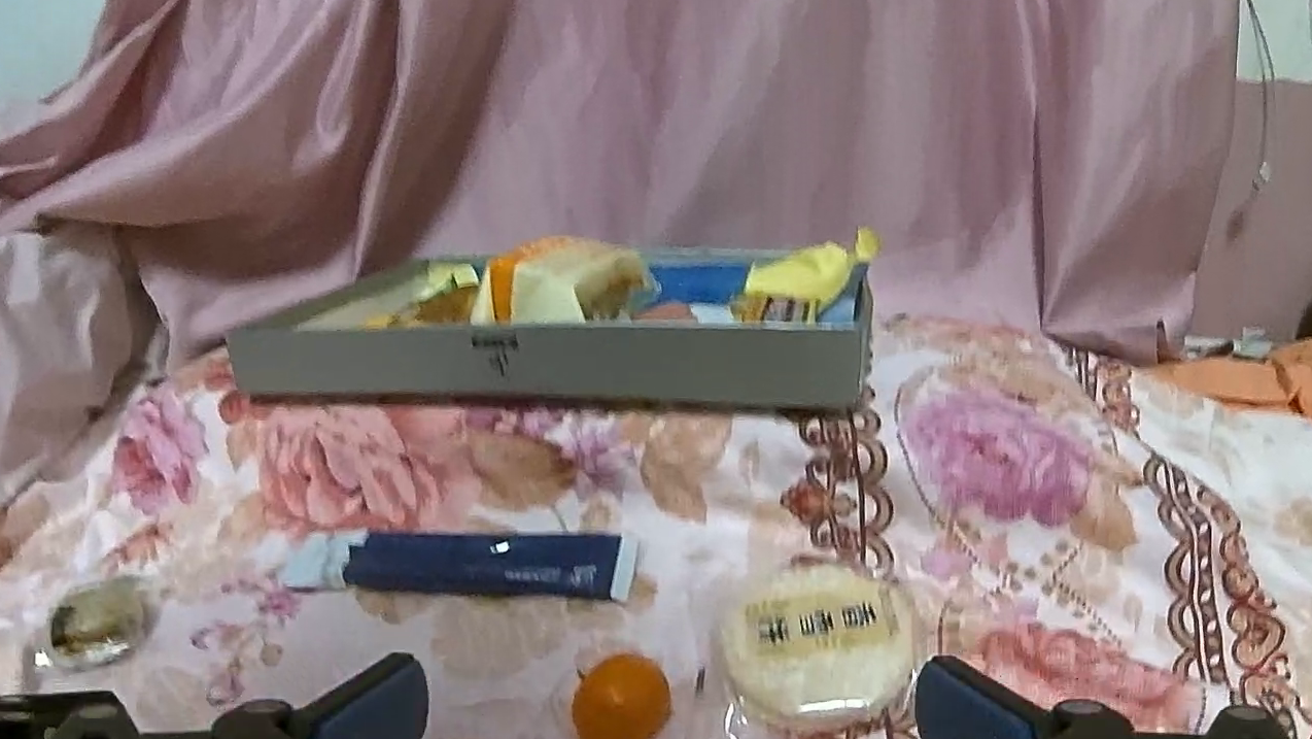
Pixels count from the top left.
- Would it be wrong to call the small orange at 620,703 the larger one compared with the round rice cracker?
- yes
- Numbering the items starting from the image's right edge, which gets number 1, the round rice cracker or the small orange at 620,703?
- the round rice cracker
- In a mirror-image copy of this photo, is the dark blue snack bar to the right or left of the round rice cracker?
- right
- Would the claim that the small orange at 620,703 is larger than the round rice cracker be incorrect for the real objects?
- yes
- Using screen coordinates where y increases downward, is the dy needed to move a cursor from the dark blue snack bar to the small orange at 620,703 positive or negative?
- positive
